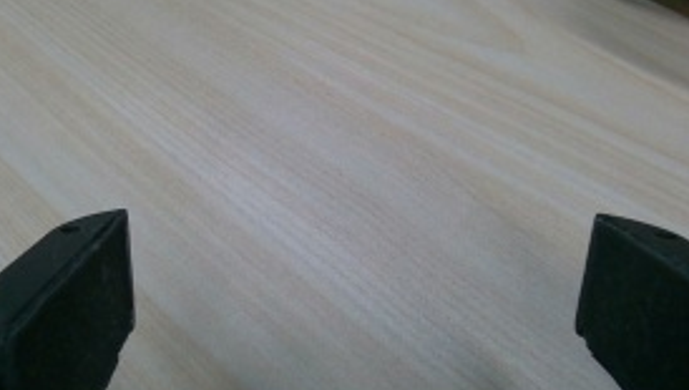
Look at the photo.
**Question:** Along the viewing direction, how far away is pixel [84, 310]?
A. 0.050m
B. 0.073m
C. 0.107m
D. 0.157m
**Answer:** B.

**Question:** How far is pixel [544, 99] from where the picture was taken?
A. 0.166m
B. 0.336m
C. 0.679m
**Answer:** A.

**Question:** Can you tell how much farther the camera is from pixel [612, 124] than from pixel [491, 343]?
A. 0.008m
B. 0.017m
C. 0.036m
**Answer:** C.

**Question:** pixel [569, 373] vs pixel [217, 21], which is further away
A. pixel [217, 21]
B. pixel [569, 373]
**Answer:** A.

